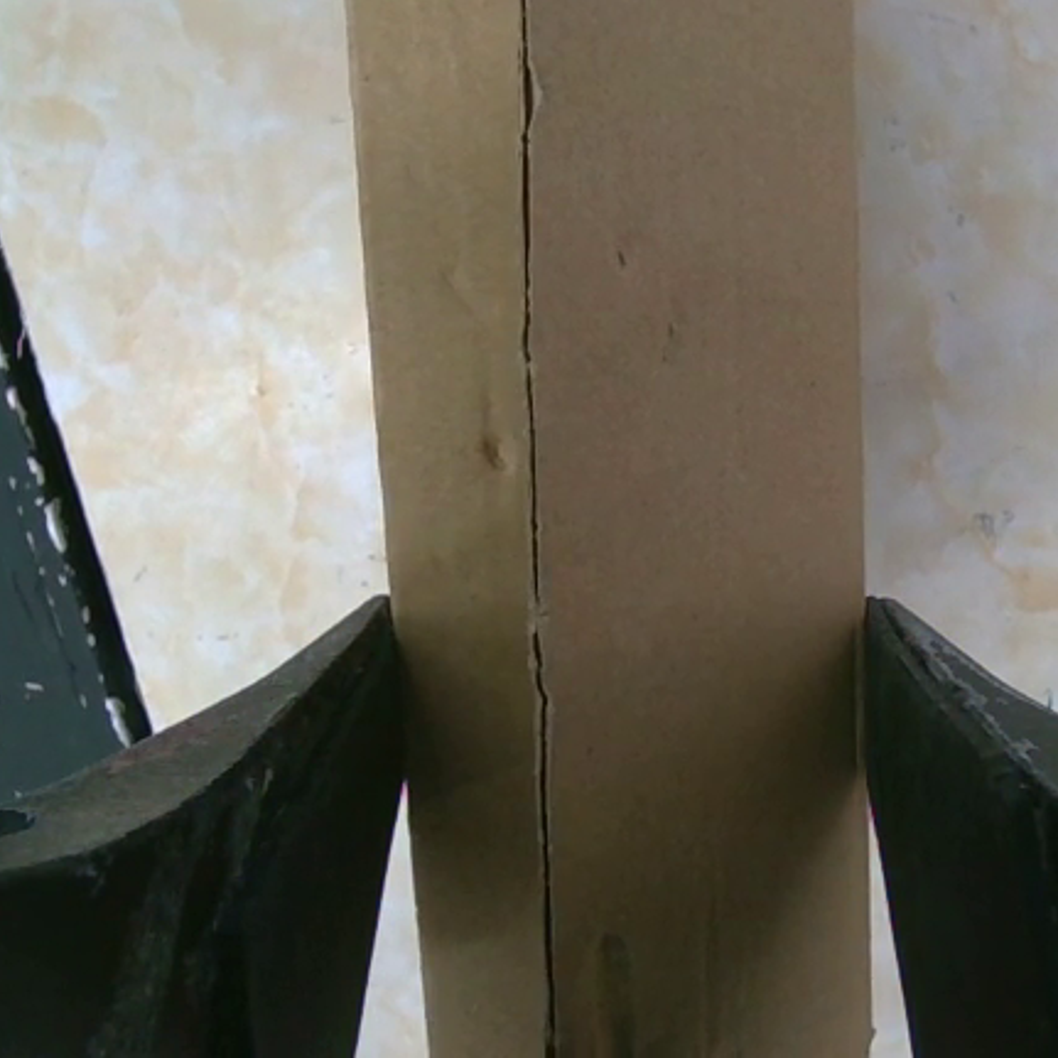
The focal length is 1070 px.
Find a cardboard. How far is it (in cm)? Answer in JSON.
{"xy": [607, 150], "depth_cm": 11.7}
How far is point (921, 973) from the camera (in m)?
0.12
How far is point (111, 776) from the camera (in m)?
0.09
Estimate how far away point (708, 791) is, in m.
0.12
